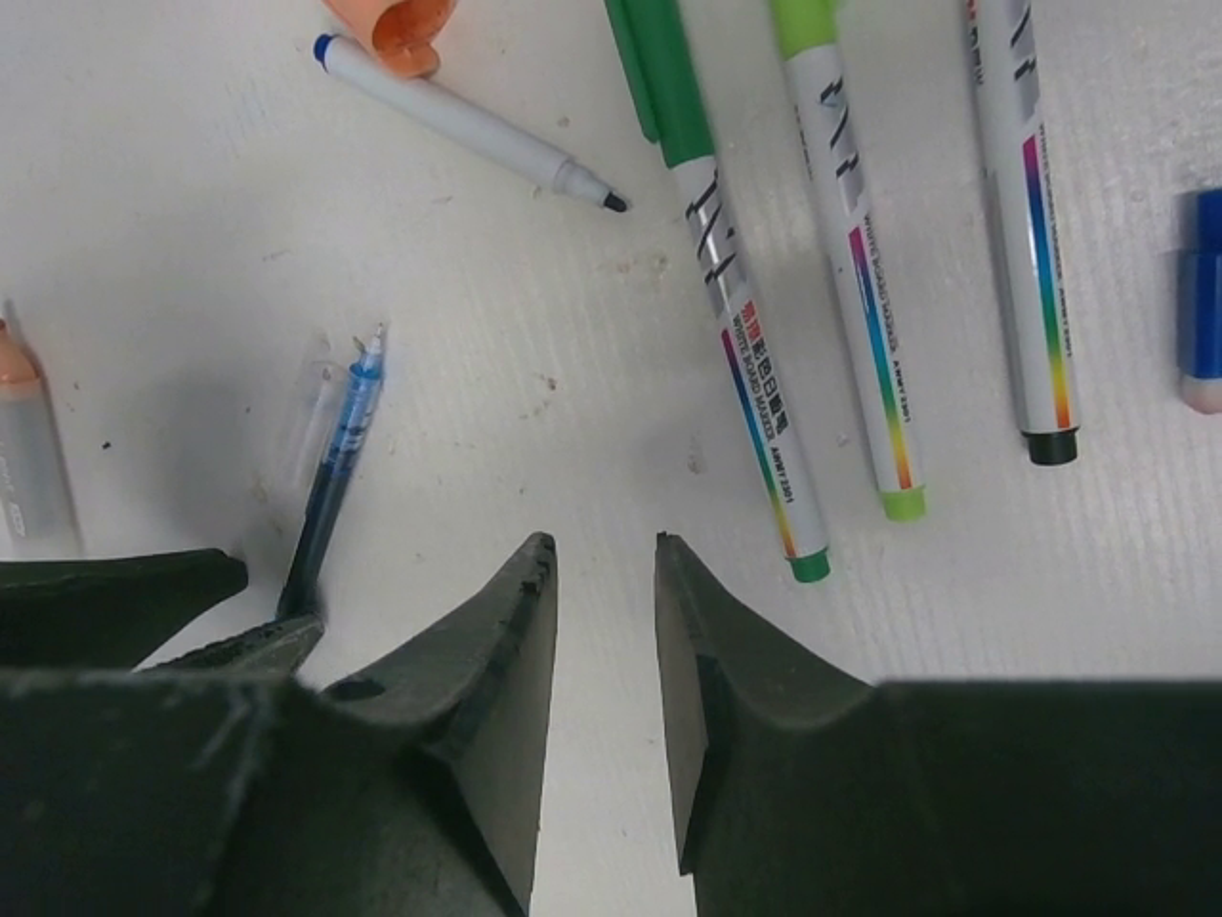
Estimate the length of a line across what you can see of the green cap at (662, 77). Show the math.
Physical span ≈ 1.4 cm
Edges: (630, 86), (694, 69)
Apparent span = sqrt((694 - 630)^2 + (86 - 69)^2) = 66 px
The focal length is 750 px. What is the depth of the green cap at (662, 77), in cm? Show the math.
Distance = focal length * physical span / apparent span = 750 * 1.4 / 66 = 15.9 cm
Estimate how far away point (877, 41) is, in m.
0.146
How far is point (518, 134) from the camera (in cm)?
17.1
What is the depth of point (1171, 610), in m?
0.158
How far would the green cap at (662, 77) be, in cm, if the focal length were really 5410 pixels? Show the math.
Distance = focal length * physical span / apparent span = 5410 * 1.4 / 66 = 114.8 cm
